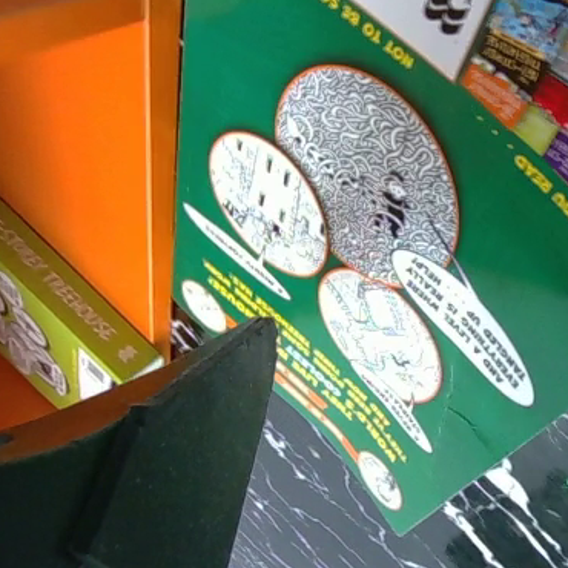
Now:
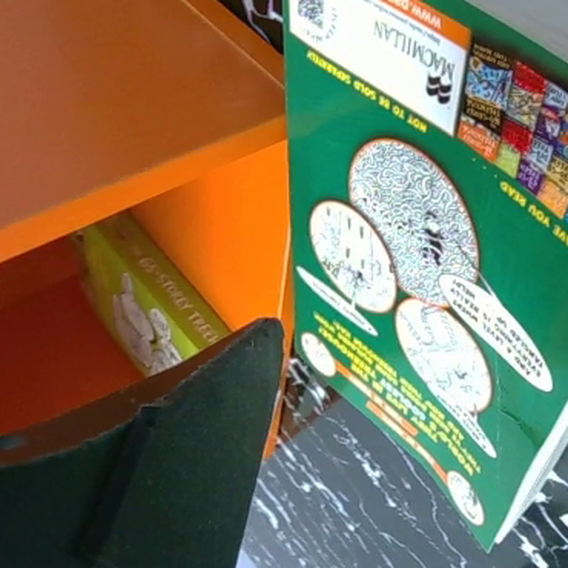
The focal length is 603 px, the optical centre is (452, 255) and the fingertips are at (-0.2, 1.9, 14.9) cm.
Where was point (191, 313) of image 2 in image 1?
[46, 274]
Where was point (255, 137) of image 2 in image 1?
[100, 10]
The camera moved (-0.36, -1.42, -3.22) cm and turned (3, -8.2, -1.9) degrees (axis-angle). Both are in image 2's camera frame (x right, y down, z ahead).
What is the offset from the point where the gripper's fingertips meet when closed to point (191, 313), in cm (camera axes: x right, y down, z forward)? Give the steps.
Match in image 1: (46, 274)
Lens distortion: small
Without the rotation = (46, 274) rotated by (-3, 8.2, 1.9) degrees = (159, 292)
Shift in x = 159 - 191 = -32 px
Pixels from centre = 159 - 452 = -293 px
Depth = (focal length · move right - pixels from centre · move ahead) / shift = (603 · (-0.36) - (-293) · (-3.22)) / (-32) = (-217.08 - 943.46) / (-32) = -1160.54 / (-32) = 36.3 cm
Right of the camera = (x - centre x) · depth / focal length = (191 - 452) · 36.3 / 603 = -15.7 cm
Down from the camera = (y - centre y) · depth / focal length = (313 - 255) · 36.3 / 603 = 3.5 cm
From the fingertips = (right, down, depth) - fingertips = (-15.7, 3.5, 36.3) - (-0.2, 1.9, 14.9) = (-15.5, 1.6, 21.4) cm
Between the fingers? no
